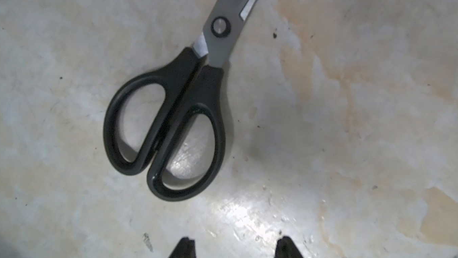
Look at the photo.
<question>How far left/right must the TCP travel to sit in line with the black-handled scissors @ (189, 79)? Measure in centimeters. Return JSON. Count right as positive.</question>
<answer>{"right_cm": -2.7}</answer>
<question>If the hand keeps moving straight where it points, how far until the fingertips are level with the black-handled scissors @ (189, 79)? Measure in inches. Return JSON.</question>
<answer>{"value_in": 1.9}</answer>
